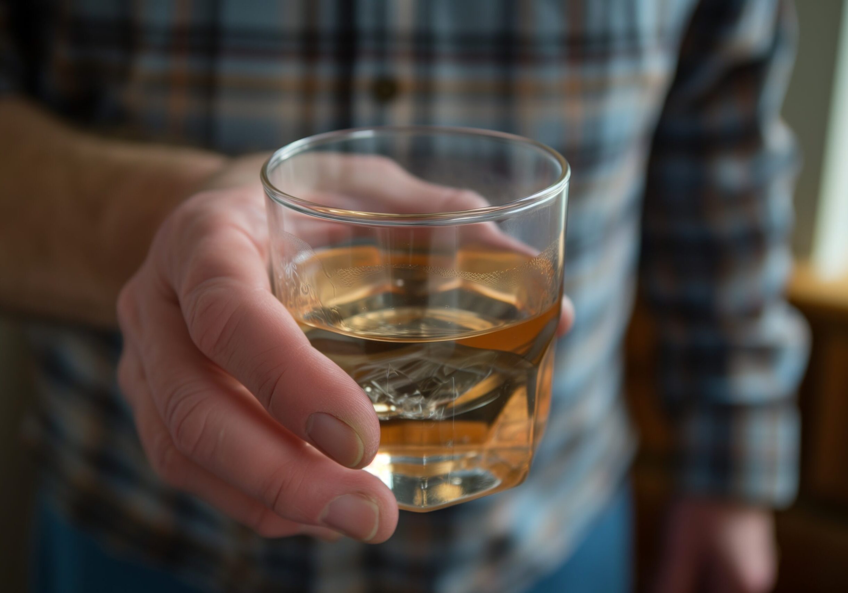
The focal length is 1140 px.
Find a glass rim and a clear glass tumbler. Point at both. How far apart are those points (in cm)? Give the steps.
Glass rim: at (412, 217), depth ≈ 28.3 cm
Clear glass tumbler: at (428, 290), depth ≈ 30.2 cm
Offset across the image ≈ 1.8 cm
Depth offset = 30.2 - 28.3 = 1.9 cm
Distance = √(offset across the image² + depth offset²) = √(1.8² + 1.9²) = 2.6 cm
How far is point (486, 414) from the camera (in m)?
0.317
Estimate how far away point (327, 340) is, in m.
0.311
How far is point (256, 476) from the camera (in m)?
0.295
